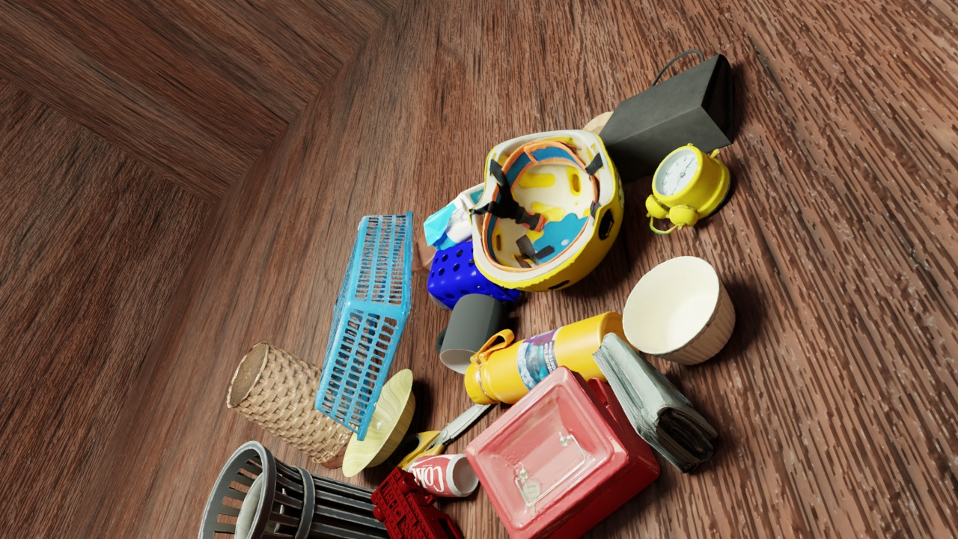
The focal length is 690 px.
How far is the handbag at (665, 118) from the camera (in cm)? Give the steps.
Opposite edges: (606, 149), (733, 89)
True size across the view: about 19.6 cm
Apparent size = sqrt((733 - 606)^2 + (149 - 89)^2) = 140 px
Depth = focal length * true size / apparent size = 690 * 19.6 / 140 = 96.6 cm
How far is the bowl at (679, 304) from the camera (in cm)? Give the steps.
Opposite edges: (622, 312), (735, 312)
True size across the view: about 12.0 cm
Apparent size = 735 - 622 = 113 px
Depth = focal length * true size / apparent size = 690 * 12.0 / 113 = 73.3 cm
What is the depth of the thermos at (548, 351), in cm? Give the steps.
Opposite edges: (463, 378), (626, 337)
True size across the view: about 20.8 cm
Apparent size = sqrt((626 - 463)^2 + (378 - 337)^2) = 168 px
Depth = focal length * true size / apparent size = 690 * 20.8 / 168 = 85.4 cm
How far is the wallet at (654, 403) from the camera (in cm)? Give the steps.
Opposite edges: (596, 350), (707, 460)
True size across the view: about 15.5 cm
Apparent size = sqrt((707 - 596)^2 + (460 - 350)^2) = 156 px
Depth = focal length * true size / apparent size = 690 * 15.5 / 156 = 68.6 cm
